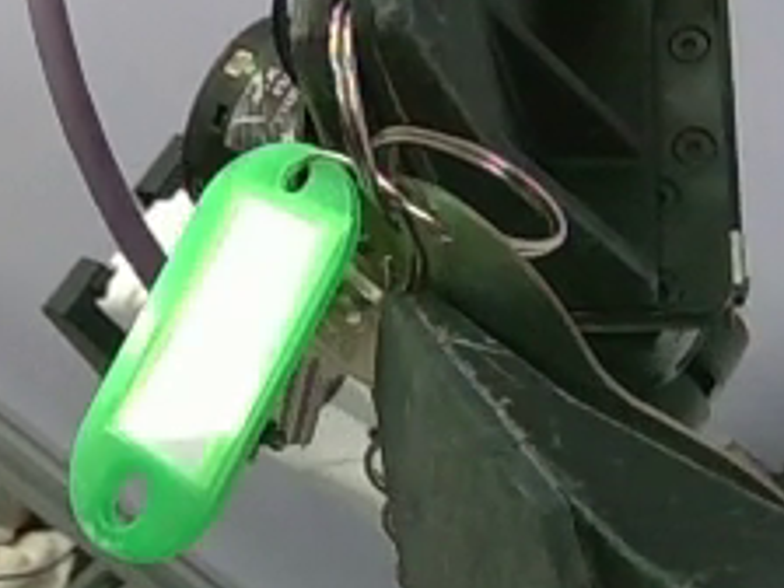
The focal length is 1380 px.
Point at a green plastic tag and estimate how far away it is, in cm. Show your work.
Position in the image: (208, 362)
Opposite edges: (106, 551), (318, 152)
Apparent size = √((318 − 106)² + (551 − 152)²) = 452 px
Physical size ≈ 4.6 cm
Distance from the camera = focal length × physical size / apparent size = 1380 × 4.6 / 452 = 14.0 cm
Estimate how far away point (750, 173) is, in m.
0.80
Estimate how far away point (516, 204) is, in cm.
16.7
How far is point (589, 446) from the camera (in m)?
0.10
